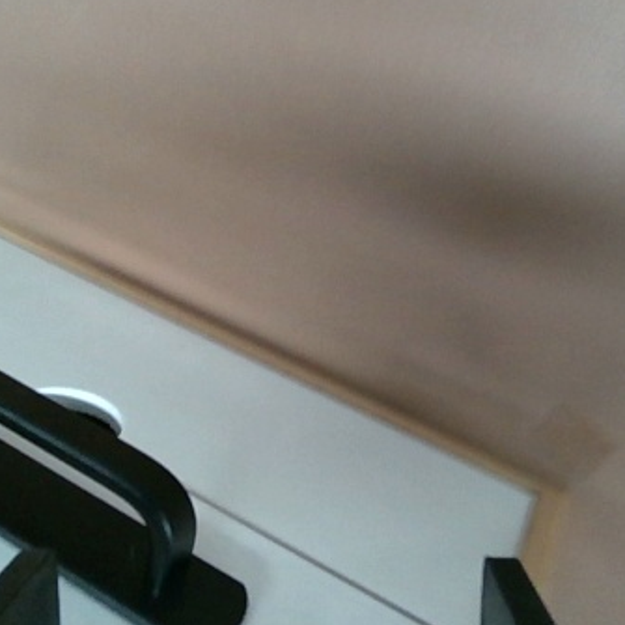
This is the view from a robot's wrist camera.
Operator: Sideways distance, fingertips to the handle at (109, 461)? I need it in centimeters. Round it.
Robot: left 5
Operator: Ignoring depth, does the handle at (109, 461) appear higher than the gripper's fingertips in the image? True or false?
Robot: true
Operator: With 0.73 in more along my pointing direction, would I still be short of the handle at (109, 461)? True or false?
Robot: true
